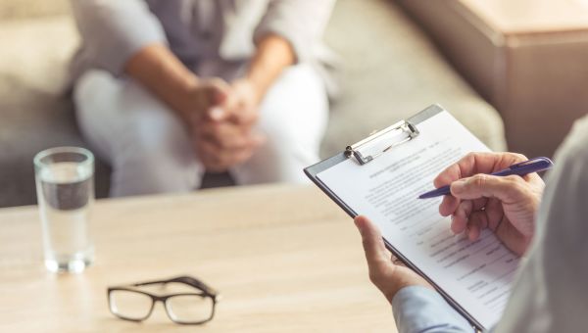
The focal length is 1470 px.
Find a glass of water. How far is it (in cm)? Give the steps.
Pixel: (66, 207)
Edge pixels: (63, 147), (69, 271)
Size in the image = √((69 − 63)² + (271 − 147)²) = 124 px
True size ≈ 15.9 cm
Depth = focal length × true size ÷ size in the image = 1470 × 15.9 ÷ 124 = 188.5 cm
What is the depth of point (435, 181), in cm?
159.4
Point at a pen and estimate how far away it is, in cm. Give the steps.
Pixel: (504, 172)
Edge pixels: (418, 197), (552, 162)
Size in the image = √((552 − 418)² + (197 − 162)²) = 138 px
True size ≈ 14.6 cm
Depth = focal length × true size ÷ size in the image = 1470 × 14.6 ÷ 138 = 155.5 cm
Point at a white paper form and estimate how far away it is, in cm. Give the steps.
Pixel: (424, 220)
Edge pixels: (383, 154), (501, 314)
Size in the image = √((501 − 383)² + (314 − 154)²) = 199 px
True size ≈ 21.4 cm
Depth = focal length × true size ÷ size in the image = 1470 × 21.4 ÷ 199 = 158.1 cm
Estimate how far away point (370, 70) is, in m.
2.705
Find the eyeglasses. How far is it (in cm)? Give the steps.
Pixel: (171, 302)
Edge pixels: (108, 301), (218, 301)
Size in the image = 218 − 108 = 110 px
True size ≈ 13.3 cm
Depth = focal length × true size ÷ size in the image = 1470 × 13.3 ÷ 110 = 177.7 cm
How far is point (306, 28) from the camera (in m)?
2.516
